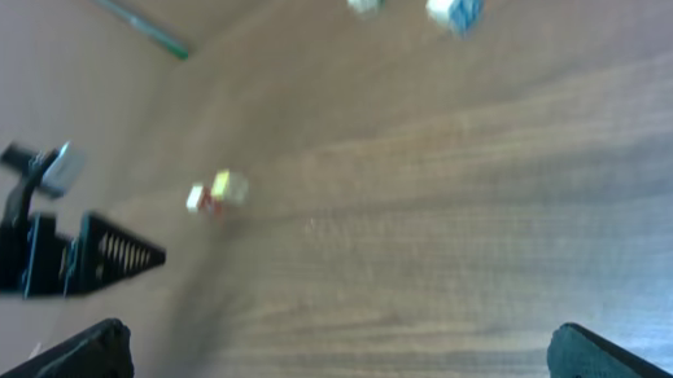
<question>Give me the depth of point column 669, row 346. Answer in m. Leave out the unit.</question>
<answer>0.186</answer>
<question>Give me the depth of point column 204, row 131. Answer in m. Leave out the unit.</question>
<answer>0.723</answer>
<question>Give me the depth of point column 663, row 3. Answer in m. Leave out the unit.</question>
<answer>0.255</answer>
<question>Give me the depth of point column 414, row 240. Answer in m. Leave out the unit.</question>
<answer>0.315</answer>
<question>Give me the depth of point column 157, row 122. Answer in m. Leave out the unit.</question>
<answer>0.955</answer>
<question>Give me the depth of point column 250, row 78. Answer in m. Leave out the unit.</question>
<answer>0.681</answer>
